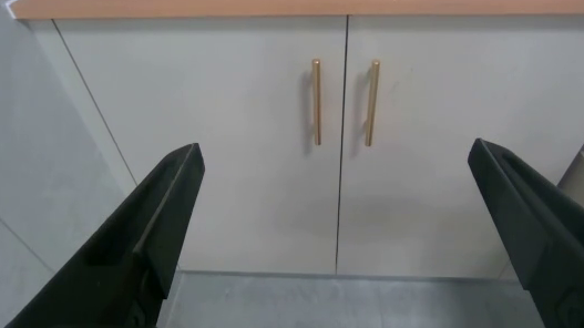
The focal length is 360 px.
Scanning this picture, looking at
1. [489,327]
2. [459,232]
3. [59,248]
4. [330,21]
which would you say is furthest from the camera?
[489,327]

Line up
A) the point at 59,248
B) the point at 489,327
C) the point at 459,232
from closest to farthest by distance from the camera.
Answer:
the point at 59,248 < the point at 459,232 < the point at 489,327

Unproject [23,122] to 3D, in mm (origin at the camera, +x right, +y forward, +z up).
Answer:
(-344, 487, 53)

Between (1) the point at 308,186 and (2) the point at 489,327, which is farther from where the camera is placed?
(2) the point at 489,327

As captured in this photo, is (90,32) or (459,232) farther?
(459,232)

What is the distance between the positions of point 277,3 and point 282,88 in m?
0.116

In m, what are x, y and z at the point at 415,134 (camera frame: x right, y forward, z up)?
(0.188, 0.546, 0.045)

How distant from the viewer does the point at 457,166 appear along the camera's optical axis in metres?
0.586

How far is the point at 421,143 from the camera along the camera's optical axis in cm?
55.7

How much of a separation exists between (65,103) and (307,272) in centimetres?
58.9

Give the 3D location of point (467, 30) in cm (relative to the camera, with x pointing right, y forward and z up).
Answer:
(21.0, 42.7, 16.0)

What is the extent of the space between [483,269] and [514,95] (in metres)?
0.481

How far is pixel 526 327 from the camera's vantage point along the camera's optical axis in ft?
2.684

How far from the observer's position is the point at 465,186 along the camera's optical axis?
618 millimetres

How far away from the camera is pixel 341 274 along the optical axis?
0.860m

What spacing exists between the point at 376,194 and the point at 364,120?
0.564 ft

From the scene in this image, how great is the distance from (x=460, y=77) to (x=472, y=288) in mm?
653

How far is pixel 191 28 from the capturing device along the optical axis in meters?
0.460

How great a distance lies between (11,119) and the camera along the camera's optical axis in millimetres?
470

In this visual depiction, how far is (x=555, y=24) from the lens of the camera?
1.354 ft

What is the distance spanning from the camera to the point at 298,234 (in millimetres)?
756

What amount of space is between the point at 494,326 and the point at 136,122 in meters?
0.883
